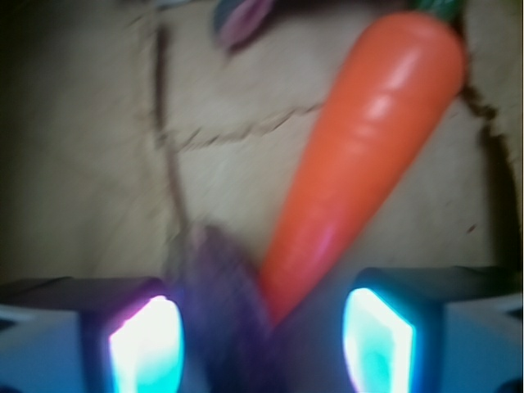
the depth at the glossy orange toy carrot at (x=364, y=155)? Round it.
Around 6 cm.
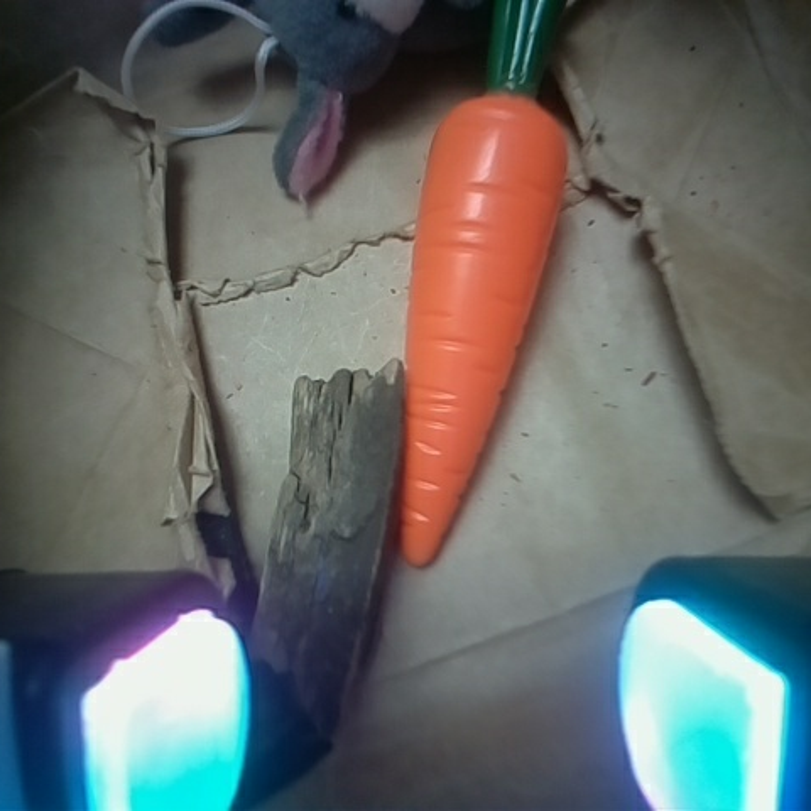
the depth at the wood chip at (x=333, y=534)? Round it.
Around 11 cm.
